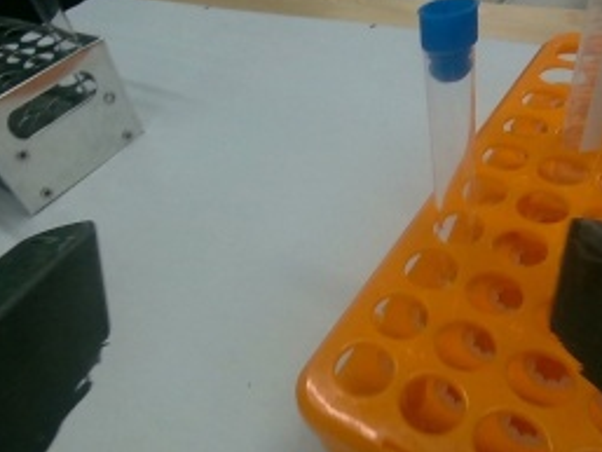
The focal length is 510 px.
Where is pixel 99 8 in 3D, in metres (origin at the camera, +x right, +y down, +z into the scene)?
(-0.236, -0.255, 0.601)

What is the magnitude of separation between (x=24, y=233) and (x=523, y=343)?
0.977 feet

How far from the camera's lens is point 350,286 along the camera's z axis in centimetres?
24.1

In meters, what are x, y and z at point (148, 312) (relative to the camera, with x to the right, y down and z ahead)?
(-0.077, 0.044, 0.253)

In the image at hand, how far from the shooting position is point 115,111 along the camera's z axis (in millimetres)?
356

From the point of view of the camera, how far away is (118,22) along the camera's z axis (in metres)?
0.56

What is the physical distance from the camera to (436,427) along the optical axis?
0.14m

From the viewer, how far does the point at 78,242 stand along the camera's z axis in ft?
0.27

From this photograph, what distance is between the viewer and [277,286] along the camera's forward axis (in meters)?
0.25

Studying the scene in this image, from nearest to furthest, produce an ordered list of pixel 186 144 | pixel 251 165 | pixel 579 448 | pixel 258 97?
1. pixel 579 448
2. pixel 251 165
3. pixel 186 144
4. pixel 258 97

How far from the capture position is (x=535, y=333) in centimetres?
15.3

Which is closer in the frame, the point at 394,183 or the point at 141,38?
the point at 394,183

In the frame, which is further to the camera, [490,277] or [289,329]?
[289,329]

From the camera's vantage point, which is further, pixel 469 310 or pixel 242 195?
pixel 242 195

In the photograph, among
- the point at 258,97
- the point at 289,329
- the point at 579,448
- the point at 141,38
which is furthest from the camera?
the point at 141,38

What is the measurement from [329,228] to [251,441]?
11.8 cm

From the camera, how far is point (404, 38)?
1.330ft

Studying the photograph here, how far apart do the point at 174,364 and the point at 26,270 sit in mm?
166

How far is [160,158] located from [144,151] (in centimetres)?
1.9

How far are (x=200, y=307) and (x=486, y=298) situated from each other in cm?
13.9

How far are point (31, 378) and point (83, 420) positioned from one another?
17.1cm

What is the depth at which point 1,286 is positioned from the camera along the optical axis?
0.07m

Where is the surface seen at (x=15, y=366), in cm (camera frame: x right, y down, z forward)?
(-3.7, 1.8, 6.5)
